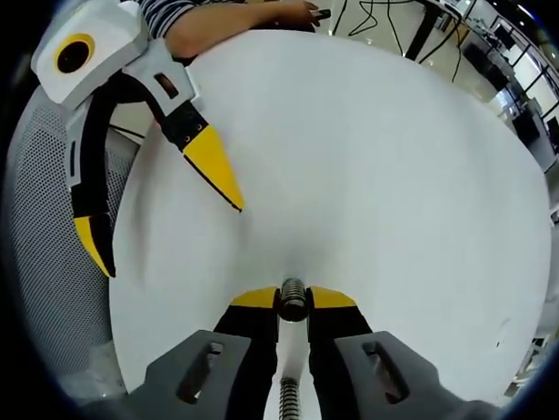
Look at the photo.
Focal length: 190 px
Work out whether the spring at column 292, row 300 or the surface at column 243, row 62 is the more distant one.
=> the surface at column 243, row 62
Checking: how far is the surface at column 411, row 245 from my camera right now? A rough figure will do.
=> 14 centimeters
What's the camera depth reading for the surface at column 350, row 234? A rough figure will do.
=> 14 centimeters
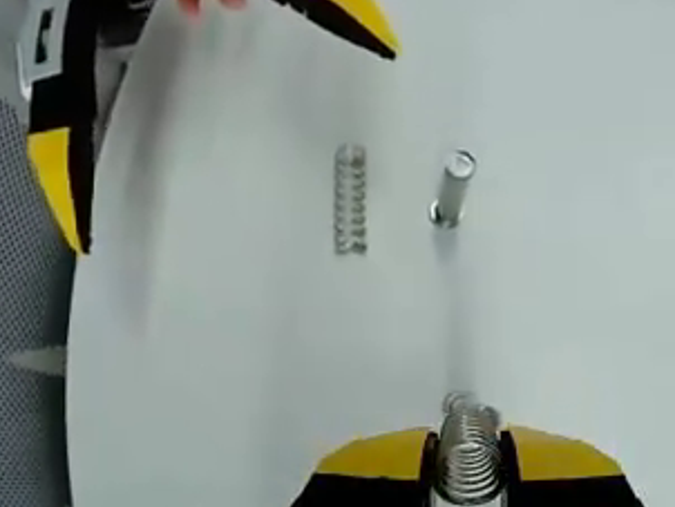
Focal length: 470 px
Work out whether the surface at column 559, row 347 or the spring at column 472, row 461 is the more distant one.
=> the surface at column 559, row 347
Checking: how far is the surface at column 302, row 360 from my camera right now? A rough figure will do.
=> 22 centimeters
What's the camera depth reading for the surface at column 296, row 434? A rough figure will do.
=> 21 centimeters
